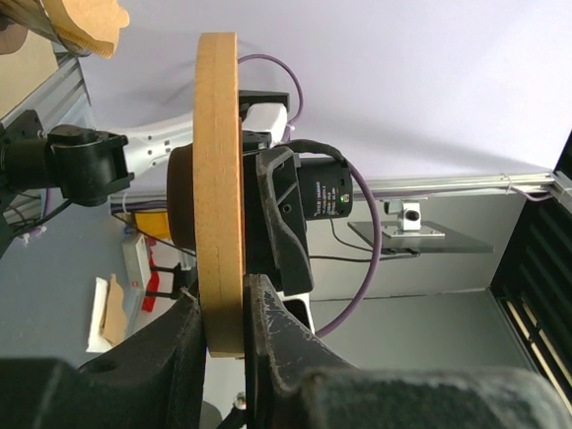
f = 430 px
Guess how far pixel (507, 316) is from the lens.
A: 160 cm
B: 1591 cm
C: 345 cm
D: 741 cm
C: 345 cm

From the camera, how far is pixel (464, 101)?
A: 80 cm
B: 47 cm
A: 80 cm

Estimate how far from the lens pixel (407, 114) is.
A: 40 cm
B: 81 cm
B: 81 cm

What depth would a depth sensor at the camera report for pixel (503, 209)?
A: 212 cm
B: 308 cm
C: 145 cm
B: 308 cm

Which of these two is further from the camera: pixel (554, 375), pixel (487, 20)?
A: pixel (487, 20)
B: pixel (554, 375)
B: pixel (554, 375)

